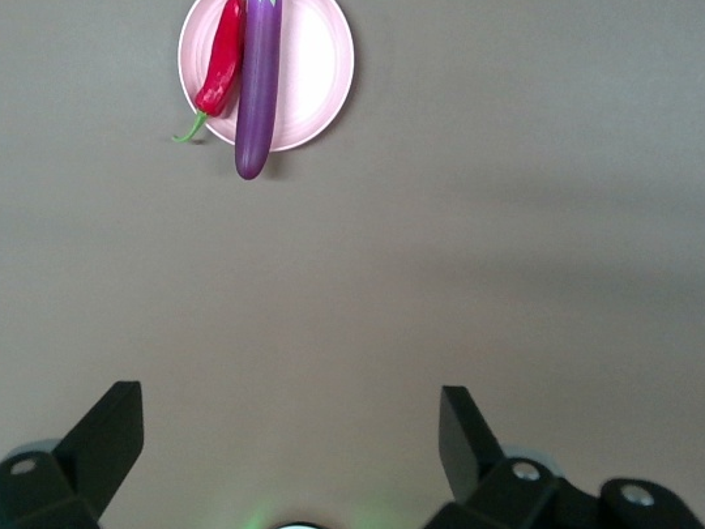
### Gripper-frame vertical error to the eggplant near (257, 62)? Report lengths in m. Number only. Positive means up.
0.197

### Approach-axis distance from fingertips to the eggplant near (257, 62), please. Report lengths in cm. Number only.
37.9

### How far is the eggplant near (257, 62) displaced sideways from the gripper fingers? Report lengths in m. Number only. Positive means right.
-0.059

